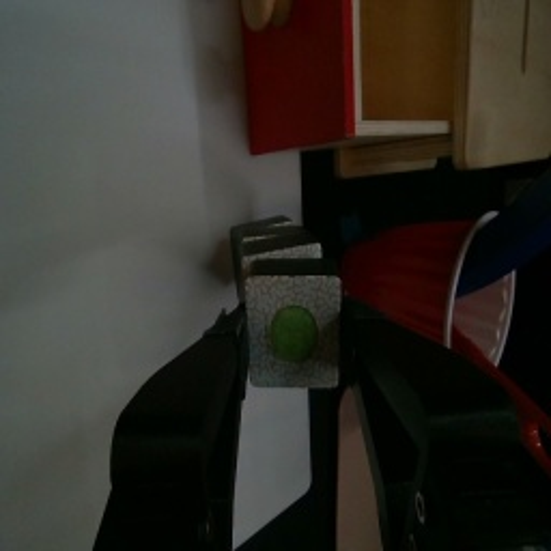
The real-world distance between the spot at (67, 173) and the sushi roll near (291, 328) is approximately 5.3 in.
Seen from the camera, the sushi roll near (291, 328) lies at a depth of 4.8 in.
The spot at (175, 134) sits 7.9 in from the camera.
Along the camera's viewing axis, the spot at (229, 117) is 8.6 in out.
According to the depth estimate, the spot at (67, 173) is 6.7 in from the camera.
